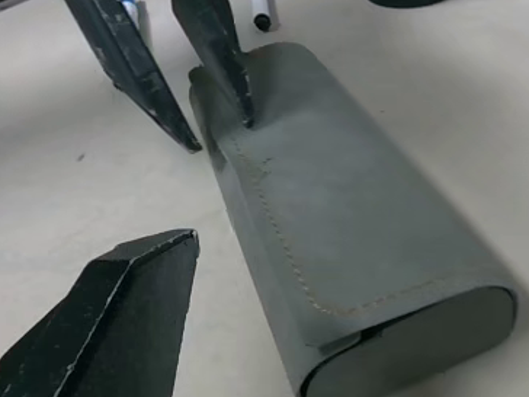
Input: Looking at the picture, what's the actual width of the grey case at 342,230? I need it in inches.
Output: About 2.1 inches
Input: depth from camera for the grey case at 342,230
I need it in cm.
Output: About 14.2 centimeters
